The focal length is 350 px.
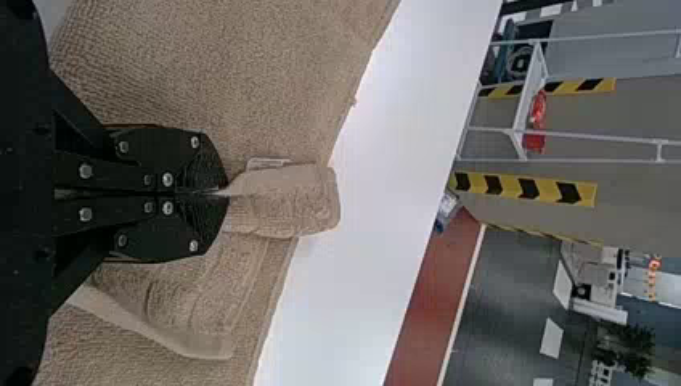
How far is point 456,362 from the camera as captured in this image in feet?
9.450

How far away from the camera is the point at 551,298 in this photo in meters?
5.452

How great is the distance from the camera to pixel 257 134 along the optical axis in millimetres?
232

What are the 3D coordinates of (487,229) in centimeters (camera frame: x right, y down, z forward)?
(123.8, 32.9, 304.0)

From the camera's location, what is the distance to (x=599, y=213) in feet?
5.806

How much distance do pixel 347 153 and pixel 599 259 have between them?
270.93 inches

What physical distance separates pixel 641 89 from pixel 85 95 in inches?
90.38

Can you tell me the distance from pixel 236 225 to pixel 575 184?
6.366 feet

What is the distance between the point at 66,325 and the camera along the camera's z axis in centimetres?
17.2

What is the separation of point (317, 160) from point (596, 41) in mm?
2240

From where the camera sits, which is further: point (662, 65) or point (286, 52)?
point (662, 65)

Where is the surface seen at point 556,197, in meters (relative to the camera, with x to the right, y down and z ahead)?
(1.092, 0.028, 1.794)

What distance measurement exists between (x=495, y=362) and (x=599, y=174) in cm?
275.3

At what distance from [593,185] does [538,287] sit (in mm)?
3577

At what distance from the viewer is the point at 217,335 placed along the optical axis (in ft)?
0.726

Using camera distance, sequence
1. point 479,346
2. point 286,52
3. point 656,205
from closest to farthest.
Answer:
1. point 286,52
2. point 656,205
3. point 479,346

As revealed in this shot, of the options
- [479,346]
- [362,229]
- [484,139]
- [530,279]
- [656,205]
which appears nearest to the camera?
[362,229]

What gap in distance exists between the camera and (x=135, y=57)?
0.180 m

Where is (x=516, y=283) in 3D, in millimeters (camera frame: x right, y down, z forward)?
(1909, 1032, 3881)

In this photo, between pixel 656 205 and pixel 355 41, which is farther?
pixel 656 205

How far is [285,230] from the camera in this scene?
236 mm

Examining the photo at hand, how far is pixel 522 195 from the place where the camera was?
6.248 ft

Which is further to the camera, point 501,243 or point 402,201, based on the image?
point 501,243
